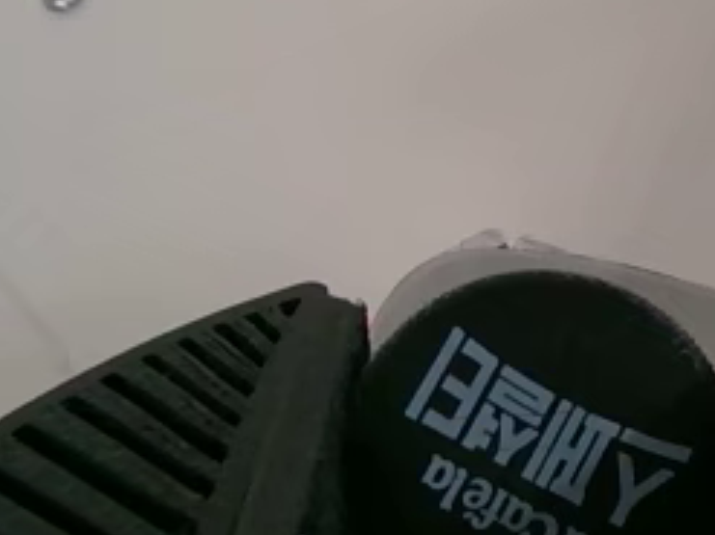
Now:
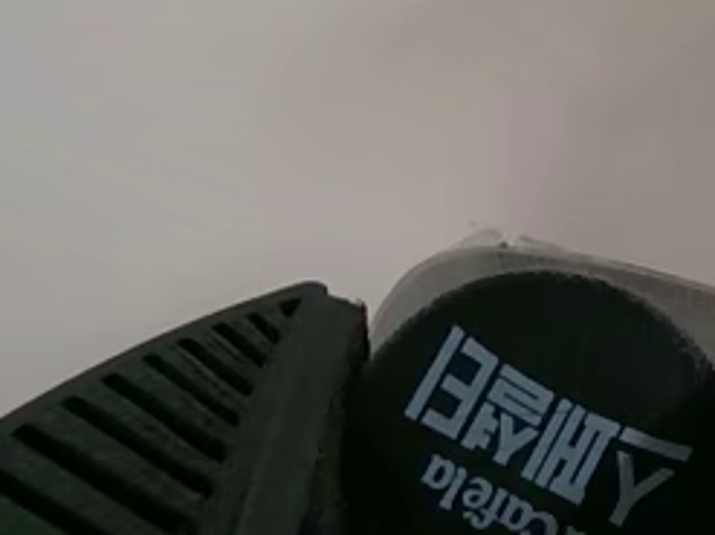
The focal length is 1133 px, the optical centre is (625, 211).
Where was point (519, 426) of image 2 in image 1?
moved
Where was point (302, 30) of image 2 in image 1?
[620, 124]
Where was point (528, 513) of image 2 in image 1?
moved
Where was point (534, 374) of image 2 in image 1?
moved
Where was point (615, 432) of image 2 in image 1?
moved
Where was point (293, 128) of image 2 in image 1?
[609, 207]
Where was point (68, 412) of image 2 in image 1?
on the gripper
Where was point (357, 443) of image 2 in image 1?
on the gripper
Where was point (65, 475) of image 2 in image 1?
on the gripper
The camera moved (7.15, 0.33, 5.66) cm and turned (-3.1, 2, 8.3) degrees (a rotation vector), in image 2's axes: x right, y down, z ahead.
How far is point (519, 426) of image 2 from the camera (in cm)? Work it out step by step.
In image 1: it moved, so can't triangulate
Depth ~ 10.8 cm
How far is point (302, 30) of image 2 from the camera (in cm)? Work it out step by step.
In image 1: (620, 124)
Lens distortion: small
Corrected for the turn = (620, 124) rotated by (3.1, -2, -8.3) degrees = (563, 67)
Shift in x = 563 - 302 = 261 px
Pixels from centre = 563 - 625 = -62 px
Depth = (focal length * move right - pixels from centre * move ahead) / shift = (1133 * 7.15 - (-62) * 5.66) / 261 = (8100.95 - (-350.92)) / 261 = 8451.87 / 261 = 32.4 cm
